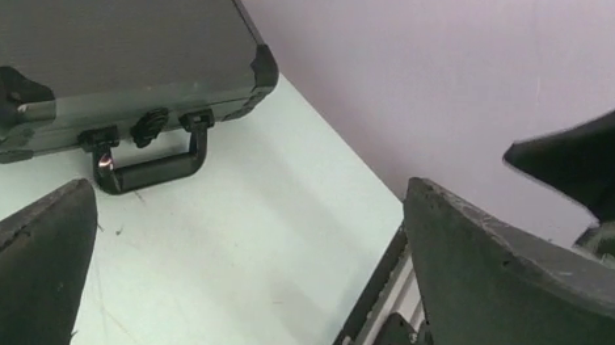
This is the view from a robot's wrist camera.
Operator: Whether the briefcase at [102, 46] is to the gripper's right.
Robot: no
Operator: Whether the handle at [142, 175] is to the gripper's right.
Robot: no
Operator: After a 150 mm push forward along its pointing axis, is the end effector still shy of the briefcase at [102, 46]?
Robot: yes
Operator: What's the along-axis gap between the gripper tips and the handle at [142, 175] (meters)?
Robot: 0.248 m
